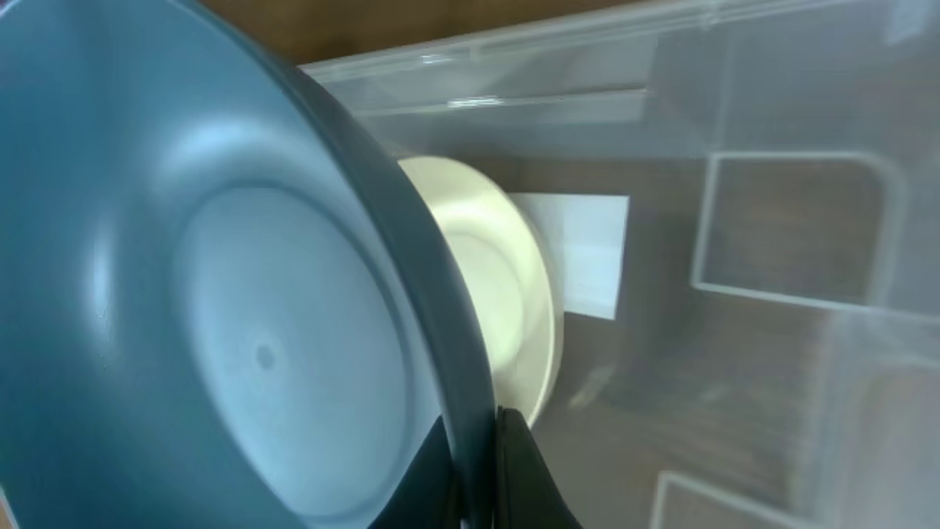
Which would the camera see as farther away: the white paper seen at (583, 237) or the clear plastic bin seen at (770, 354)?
The white paper.
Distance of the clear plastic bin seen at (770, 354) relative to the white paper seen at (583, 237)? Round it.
5 inches.
